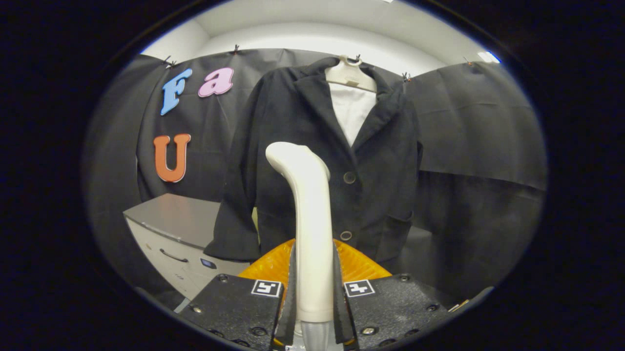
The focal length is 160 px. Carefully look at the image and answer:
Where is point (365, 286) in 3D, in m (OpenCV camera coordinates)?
(0.023, 0.057, 0.057)

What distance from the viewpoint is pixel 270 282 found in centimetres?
6.2

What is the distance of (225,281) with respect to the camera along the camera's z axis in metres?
0.06

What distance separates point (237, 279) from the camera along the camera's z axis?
59mm

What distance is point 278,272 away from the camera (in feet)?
0.26

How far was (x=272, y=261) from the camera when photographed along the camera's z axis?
0.301 ft

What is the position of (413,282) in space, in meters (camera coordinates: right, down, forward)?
(0.048, 0.057, 0.052)

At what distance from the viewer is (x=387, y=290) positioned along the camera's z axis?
0.05 m

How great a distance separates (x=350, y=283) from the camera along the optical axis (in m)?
0.06

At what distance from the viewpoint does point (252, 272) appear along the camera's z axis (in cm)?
7.6

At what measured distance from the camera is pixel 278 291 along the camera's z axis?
2.15 inches
